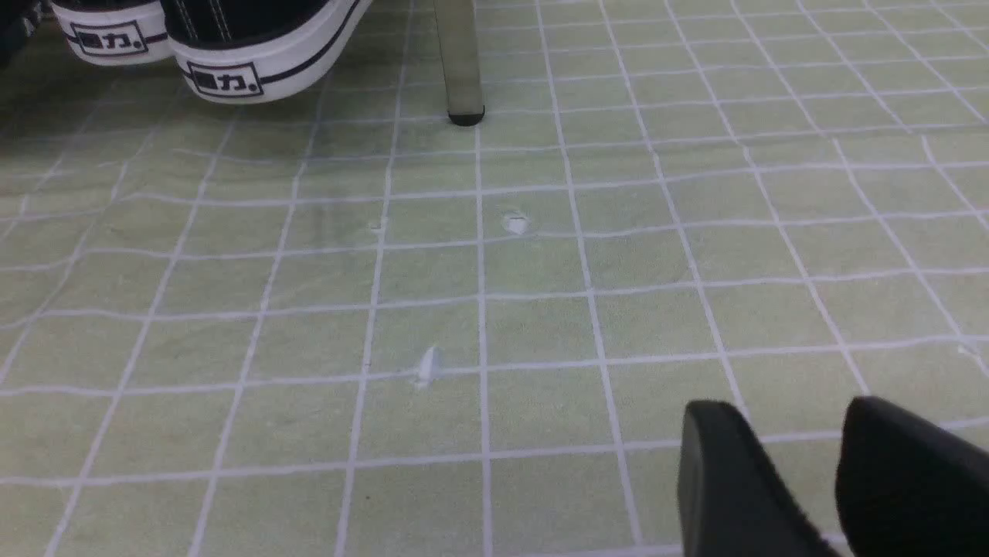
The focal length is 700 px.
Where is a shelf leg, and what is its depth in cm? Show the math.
Position in the image: (459, 69)
Opposite edges: (442, 64), (479, 60)
Apparent span = sqrt((479 - 442)^2 + (64 - 60)^2) = 37 px
Physical span ≈ 2.1 cm
Distance = focal length * physical span / apparent span = 700 * 2.1 / 37 = 39.7 cm
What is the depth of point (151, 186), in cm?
38.9
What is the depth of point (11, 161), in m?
0.42
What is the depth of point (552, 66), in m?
0.46
